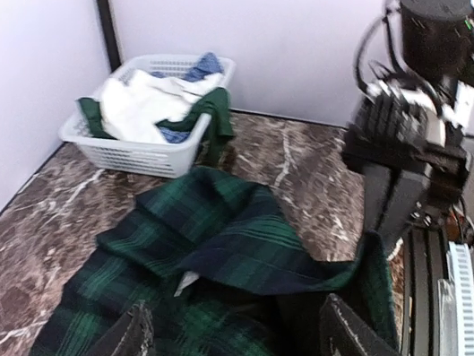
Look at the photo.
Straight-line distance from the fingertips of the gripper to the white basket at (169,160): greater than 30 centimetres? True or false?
true
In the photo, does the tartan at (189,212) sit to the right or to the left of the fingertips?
left
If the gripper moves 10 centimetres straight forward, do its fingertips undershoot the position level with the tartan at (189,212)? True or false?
true
